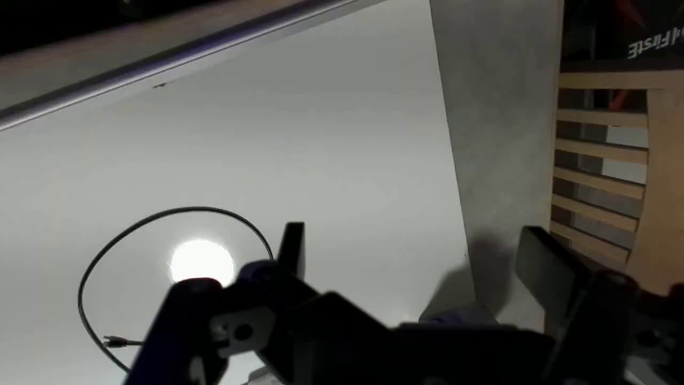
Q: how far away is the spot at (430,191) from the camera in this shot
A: Looking through the camera, the spot at (430,191) is about 53.7 centimeters away.
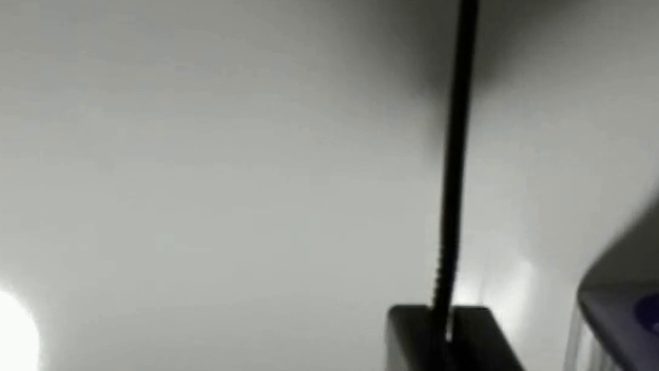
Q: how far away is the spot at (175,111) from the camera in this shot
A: Looking through the camera, the spot at (175,111) is about 21.0 centimeters away.
